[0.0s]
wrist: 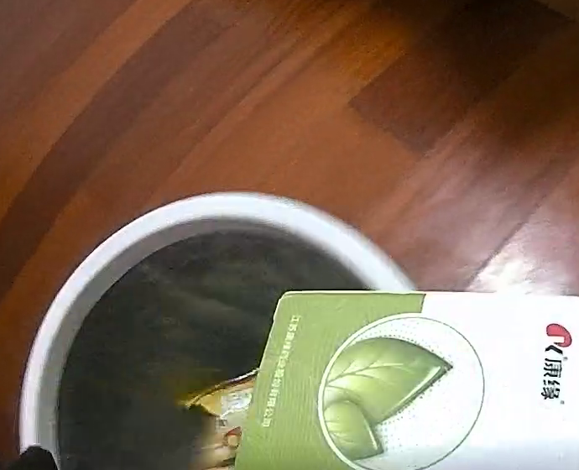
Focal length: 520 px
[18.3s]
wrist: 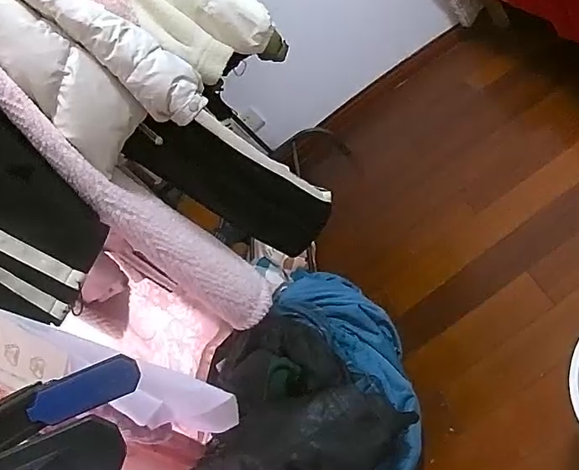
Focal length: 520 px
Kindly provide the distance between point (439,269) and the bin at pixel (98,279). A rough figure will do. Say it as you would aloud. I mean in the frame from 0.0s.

thirty-three centimetres

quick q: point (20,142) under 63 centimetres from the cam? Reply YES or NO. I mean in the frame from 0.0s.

NO

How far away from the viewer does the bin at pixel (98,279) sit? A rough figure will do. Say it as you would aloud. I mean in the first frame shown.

twenty-eight centimetres

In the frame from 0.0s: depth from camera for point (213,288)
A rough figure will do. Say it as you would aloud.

thirty-three centimetres

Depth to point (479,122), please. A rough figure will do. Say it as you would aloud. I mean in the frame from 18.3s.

one hundred fifty centimetres

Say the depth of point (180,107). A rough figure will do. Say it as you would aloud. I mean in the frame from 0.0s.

sixty-nine centimetres

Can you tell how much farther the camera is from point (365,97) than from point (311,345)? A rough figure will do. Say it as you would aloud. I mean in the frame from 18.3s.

one hundred five centimetres

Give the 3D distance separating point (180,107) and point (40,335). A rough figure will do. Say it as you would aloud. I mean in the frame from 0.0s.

forty-seven centimetres

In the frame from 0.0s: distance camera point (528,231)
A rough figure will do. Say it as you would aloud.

forty-seven centimetres

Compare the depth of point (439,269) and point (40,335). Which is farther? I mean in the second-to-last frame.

point (439,269)

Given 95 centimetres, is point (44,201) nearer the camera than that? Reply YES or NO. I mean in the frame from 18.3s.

YES

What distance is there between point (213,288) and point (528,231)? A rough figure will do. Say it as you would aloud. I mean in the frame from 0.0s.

thirty-two centimetres

